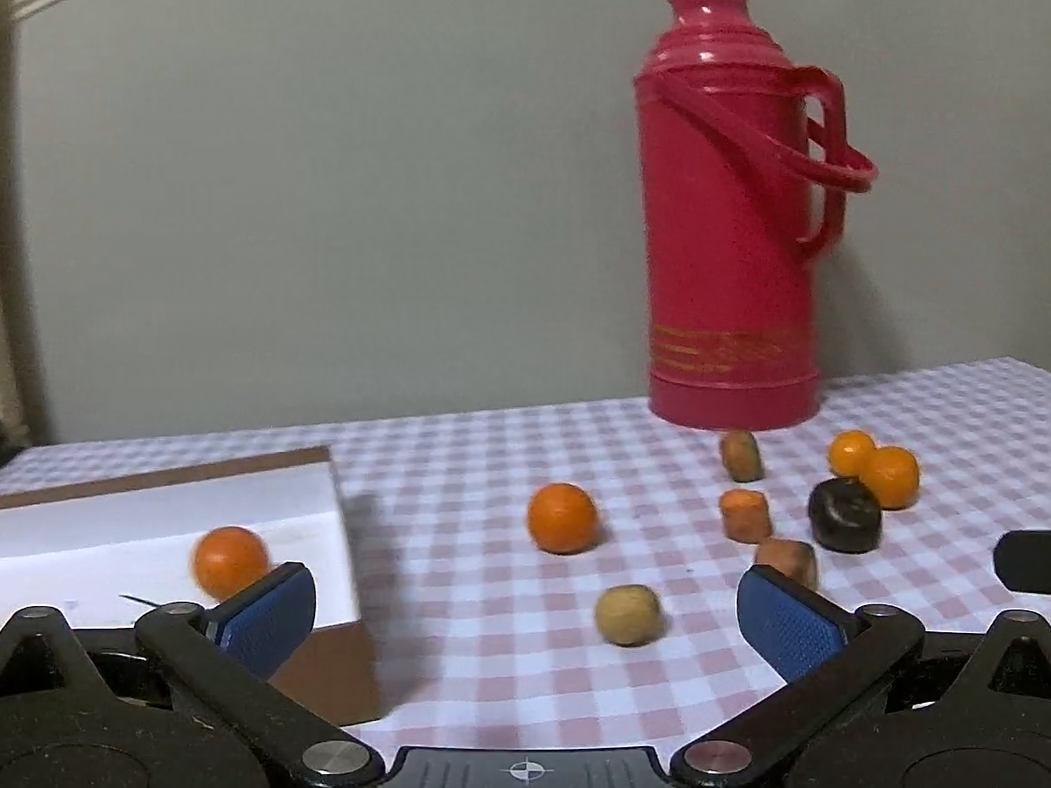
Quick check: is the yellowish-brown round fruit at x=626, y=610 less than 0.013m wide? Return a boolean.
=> false
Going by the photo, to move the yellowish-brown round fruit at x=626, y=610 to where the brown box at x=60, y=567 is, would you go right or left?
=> left
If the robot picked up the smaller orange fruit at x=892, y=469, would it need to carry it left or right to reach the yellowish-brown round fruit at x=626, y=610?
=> left
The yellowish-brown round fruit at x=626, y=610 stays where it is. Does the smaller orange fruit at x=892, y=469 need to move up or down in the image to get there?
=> down
